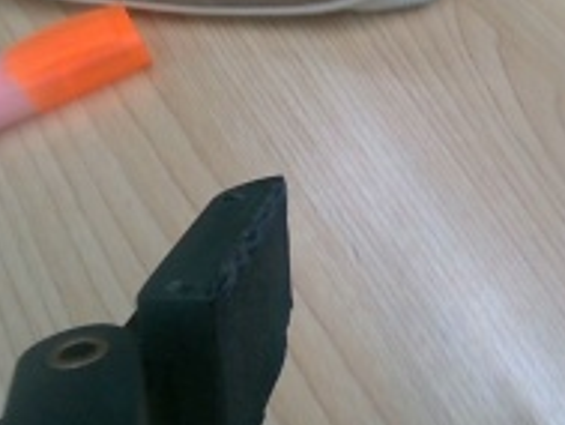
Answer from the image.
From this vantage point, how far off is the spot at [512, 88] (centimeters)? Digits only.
19.8
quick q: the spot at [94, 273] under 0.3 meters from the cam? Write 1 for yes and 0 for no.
1
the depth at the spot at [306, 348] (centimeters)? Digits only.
17.2
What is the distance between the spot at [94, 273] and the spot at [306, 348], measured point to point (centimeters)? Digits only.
6.5
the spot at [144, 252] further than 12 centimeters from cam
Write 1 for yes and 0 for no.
1
